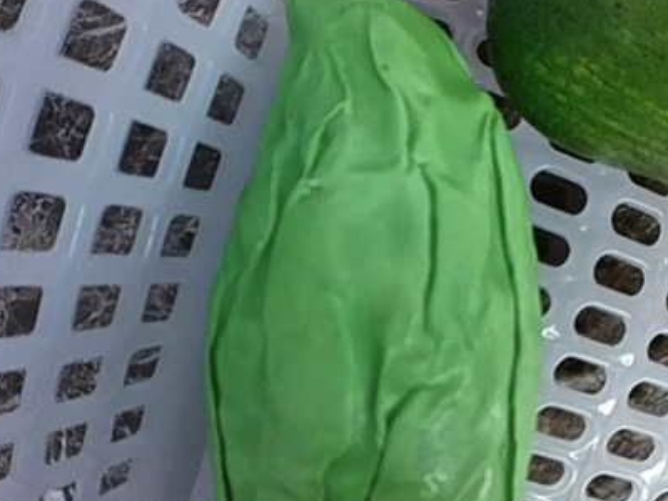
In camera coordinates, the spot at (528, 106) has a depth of 0.065m.
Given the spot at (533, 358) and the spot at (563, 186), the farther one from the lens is the spot at (563, 186).
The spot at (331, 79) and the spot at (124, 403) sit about 0.057m from each other.
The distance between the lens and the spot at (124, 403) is 0.082m.
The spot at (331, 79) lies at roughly 0.062m from the camera.
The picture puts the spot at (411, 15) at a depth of 0.066m.
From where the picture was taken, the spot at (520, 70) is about 0.062m away.
